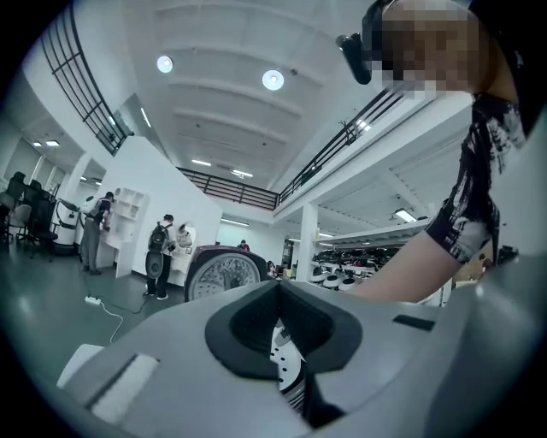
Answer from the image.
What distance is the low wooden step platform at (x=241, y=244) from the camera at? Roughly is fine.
I'd need a view that shows the low wooden step platform, and this one doesn't.
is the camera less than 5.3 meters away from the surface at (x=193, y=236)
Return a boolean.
True
